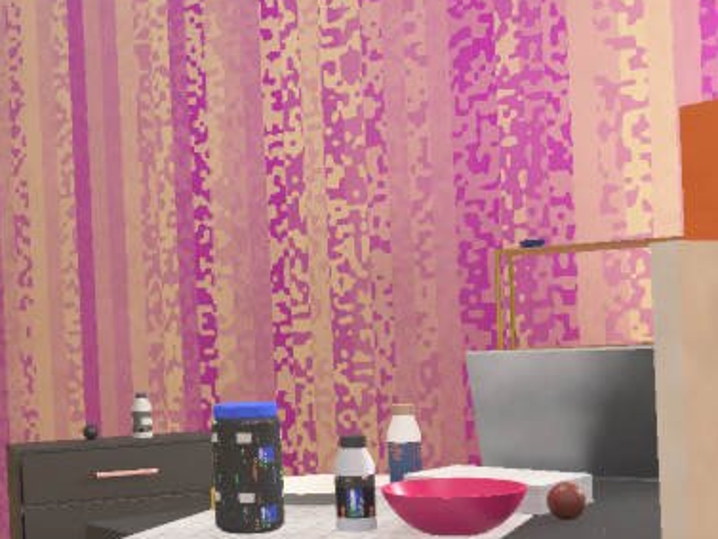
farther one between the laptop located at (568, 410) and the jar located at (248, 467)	the laptop
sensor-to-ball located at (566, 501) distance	1.31 metres
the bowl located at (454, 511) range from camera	1.20 metres
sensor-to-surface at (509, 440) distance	1.64 metres
